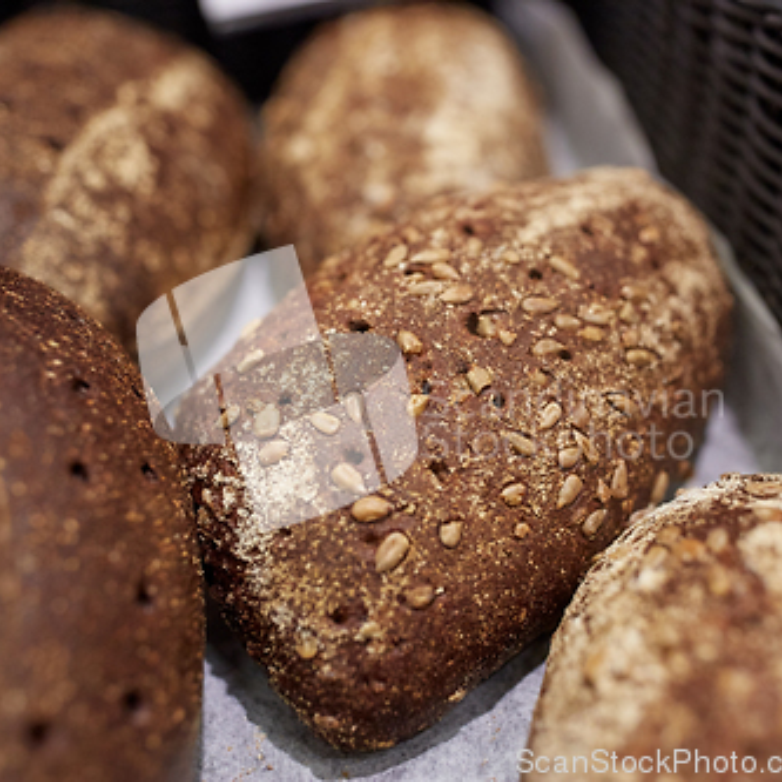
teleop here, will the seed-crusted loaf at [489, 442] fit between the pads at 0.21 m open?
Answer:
yes
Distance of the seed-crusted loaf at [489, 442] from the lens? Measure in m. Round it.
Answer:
about 0.23 m
